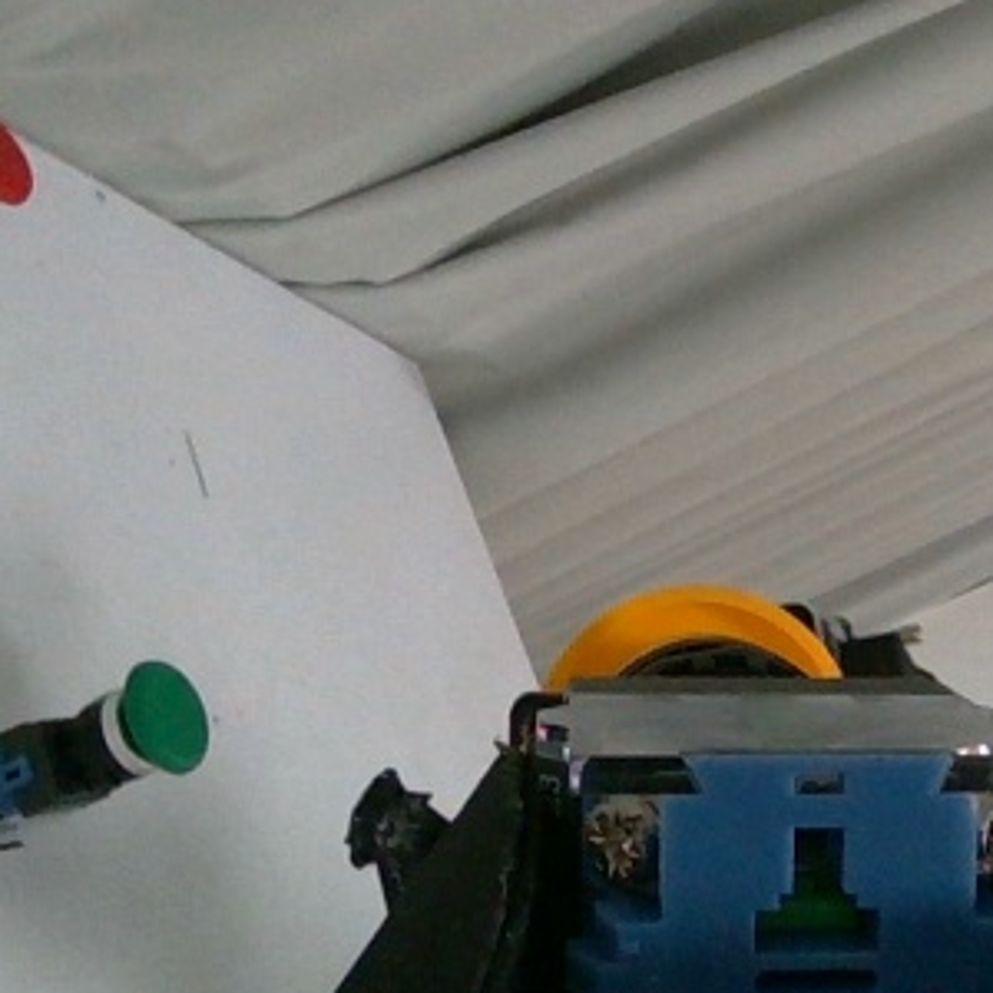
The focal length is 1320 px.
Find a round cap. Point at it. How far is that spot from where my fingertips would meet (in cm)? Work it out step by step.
Where the fingertips would meet: pixel (754, 755), depth ≈ 10.2 cm
Round cap: pixel (160, 706), depth ≈ 41.7 cm
Ahead = object depth - fingertip depth = 41.7 - 10.2 = 31.5 cm
Right of the fingertips ≈ -16.1 cm
Down from the fingertips ≈ 5.1 cm
Total distance = sqrt(ahead^2 + right^2 + down^2) = sqrt(31.5^2 + (-16.1)^2 + 5.1^2) = 35.7 cm
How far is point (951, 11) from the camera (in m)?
0.792
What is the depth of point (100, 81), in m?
0.599
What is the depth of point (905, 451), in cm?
145.2
